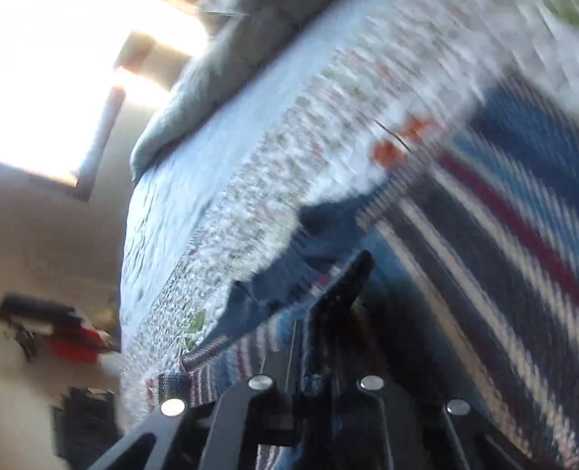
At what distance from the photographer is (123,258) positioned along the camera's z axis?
1095mm

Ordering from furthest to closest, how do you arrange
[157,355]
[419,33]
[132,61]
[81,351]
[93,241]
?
[93,241]
[81,351]
[132,61]
[157,355]
[419,33]

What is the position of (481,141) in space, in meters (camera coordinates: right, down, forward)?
(0.105, -0.056, 0.124)

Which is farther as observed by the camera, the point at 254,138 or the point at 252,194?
the point at 254,138

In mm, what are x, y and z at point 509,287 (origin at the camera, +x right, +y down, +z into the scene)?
(98, 21, 95)

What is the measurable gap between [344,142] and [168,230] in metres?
0.58

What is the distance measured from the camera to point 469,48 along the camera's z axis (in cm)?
14.4

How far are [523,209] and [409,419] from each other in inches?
4.27

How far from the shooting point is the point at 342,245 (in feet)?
0.63

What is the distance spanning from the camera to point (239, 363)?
221mm

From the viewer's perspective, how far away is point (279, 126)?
34.9cm

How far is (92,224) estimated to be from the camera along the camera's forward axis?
6.543ft

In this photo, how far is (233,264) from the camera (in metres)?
0.33

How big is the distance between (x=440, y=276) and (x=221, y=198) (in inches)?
14.70

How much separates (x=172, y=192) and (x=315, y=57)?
1.860ft

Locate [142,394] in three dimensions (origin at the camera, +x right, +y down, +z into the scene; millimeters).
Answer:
(-367, 367, 527)

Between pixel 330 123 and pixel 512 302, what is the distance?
0.732 ft

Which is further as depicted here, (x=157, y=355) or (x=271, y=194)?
(x=157, y=355)

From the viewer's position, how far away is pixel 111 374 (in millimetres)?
1842

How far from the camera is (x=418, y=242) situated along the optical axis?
0.14 meters

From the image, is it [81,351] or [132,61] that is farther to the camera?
[81,351]

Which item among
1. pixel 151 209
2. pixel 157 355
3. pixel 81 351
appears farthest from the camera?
pixel 81 351

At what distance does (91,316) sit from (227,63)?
252.7 centimetres
